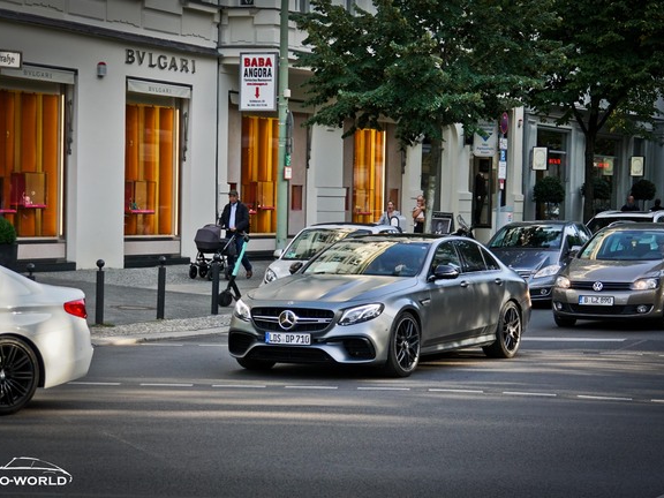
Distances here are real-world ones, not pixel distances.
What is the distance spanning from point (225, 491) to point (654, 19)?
32396 mm

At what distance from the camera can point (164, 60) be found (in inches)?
1182

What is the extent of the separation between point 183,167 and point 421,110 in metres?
5.92

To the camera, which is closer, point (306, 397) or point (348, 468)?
point (348, 468)

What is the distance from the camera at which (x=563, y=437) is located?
34.5ft

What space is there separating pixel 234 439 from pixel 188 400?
2173mm

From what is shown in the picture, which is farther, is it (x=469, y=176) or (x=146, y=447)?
(x=469, y=176)

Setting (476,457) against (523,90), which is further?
(523,90)

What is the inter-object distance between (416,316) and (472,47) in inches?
641

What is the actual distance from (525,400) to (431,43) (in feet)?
51.2

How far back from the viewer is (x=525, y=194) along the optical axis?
48916 millimetres

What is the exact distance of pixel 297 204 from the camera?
35.1 metres

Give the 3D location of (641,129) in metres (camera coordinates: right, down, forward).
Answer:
(9.86, -3.80, 44.72)

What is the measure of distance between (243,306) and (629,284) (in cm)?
845

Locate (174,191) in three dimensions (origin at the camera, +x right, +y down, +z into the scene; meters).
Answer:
(-3.47, -1.26, 31.03)

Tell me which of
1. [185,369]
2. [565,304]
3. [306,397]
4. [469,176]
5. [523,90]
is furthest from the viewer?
[469,176]

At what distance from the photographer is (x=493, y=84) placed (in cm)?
2897

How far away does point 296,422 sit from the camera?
10.9m

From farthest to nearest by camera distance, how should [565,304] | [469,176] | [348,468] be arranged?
1. [469,176]
2. [565,304]
3. [348,468]

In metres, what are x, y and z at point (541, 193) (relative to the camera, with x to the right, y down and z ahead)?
(7.20, -1.92, 48.32)

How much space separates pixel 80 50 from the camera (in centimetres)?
2756

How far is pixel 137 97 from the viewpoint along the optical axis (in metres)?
29.7

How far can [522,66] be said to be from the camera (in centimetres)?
2983
